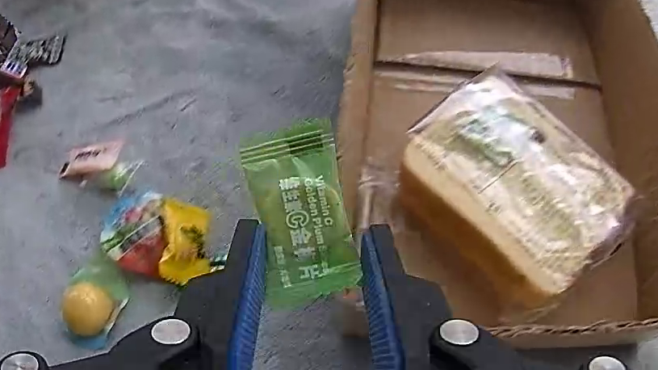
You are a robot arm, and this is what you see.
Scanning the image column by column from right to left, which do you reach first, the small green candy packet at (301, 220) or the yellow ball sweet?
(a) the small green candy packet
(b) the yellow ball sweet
(a)
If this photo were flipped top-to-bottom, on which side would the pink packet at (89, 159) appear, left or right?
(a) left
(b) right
(a)
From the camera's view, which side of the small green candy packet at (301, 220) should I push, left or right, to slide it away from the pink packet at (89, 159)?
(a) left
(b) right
(a)
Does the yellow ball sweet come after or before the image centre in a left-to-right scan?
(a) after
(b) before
(b)
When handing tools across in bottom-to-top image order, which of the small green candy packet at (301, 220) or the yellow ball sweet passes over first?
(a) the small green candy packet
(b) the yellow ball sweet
(b)
